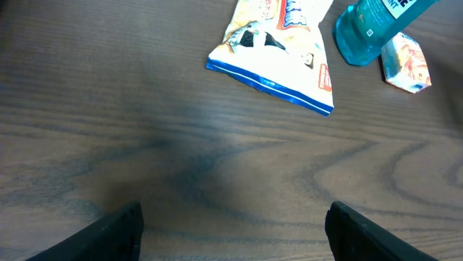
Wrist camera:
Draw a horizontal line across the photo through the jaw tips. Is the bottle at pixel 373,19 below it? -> no
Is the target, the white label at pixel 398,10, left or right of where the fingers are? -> right
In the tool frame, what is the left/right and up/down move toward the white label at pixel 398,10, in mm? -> right 168 millimeters, then up 78 millimeters
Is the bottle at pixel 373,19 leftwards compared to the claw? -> no
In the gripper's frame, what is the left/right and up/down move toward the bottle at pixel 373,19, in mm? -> right 156 millimeters, then up 70 millimeters
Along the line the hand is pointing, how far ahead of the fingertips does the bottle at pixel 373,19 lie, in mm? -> around 216 millimeters
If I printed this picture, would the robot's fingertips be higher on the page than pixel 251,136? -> no
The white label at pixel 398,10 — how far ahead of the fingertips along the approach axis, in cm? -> around 19.6 centimeters
